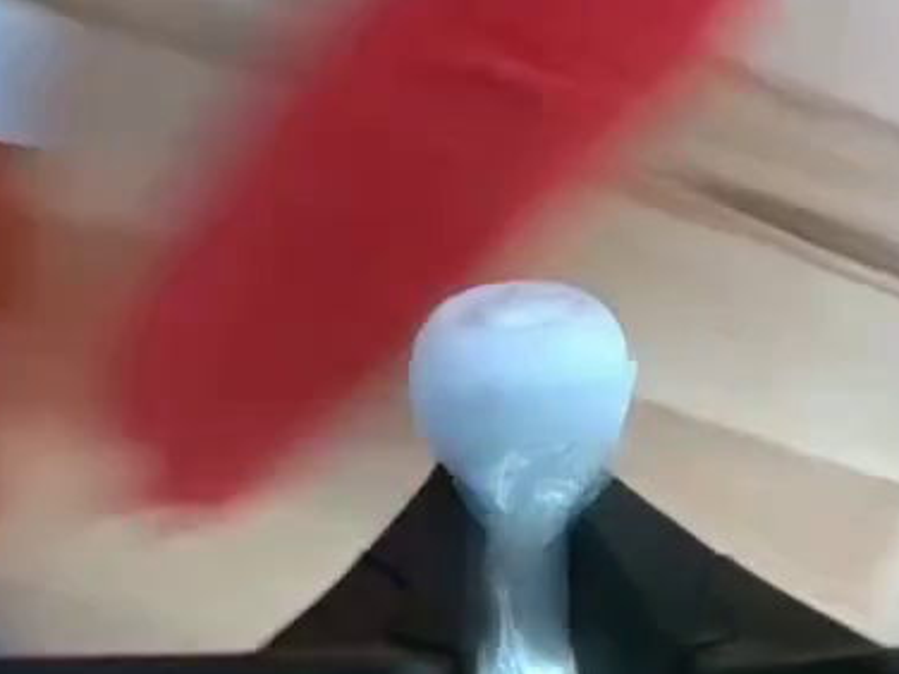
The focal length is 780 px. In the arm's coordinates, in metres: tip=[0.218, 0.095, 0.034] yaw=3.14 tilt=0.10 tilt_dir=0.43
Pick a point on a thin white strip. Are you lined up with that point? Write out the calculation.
Thin white strip: at (527, 567)
Going straight down, the gripper lands at: (540, 357)
Gap right in the picture ≈ -0.001 m
Gap up in the picture ≈ 0.001 m
Picture right, in the arm's axes = (cos(yaw), sin(yaw)) = (cos(3.14), sin(3.14)) = (-1.000, 0.002)
Picture up, in the arm's axes = (-sin(yaw), cos(yaw)) = (-0.002, -1.000)
Move = gap right * picture right + gap up * picture up = -0.001 * (-1.000, 0.002) + 0.001 * (-0.002, -1.000) = (0.001, -0.001) m
New position = tip + move = (0.218, 0.095) + (0.001, -0.001) = (0.219, 0.094) m
Distance to move = sqrt(0.001^2 + (-0.001)^2) = 0.001 m
Lined up (within 0.02 m)? 0.001 < 0.02, so yes
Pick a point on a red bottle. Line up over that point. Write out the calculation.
Red bottle: at (419, 204)
Going straight down, the gripper lands at: (540, 357)
Gap right in the picture ≈ -0.023 m
Gap up in the picture ≈ 0.032 m
Picture right, in the arm's axes = (cos(yaw), sin(yaw)) = (cos(3.14), sin(3.14)) = (-1.000, 0.002)
Picture up, in the arm's axes = (-sin(yaw), cos(yaw)) = (-0.002, -1.000)
Move = gap right * picture right + gap up * picture up = -0.023 * (-1.000, 0.002) + 0.032 * (-0.002, -1.000) = (0.023, -0.032) m
New position = tip + move = (0.218, 0.095) + (0.023, -0.032) = (0.241, 0.063) m
Distance to move = sqrt(0.023^2 + (-0.032)^2) = 0.039 m
Already lined up (within 0.02 m)? 0.039 >= 0.02, so no
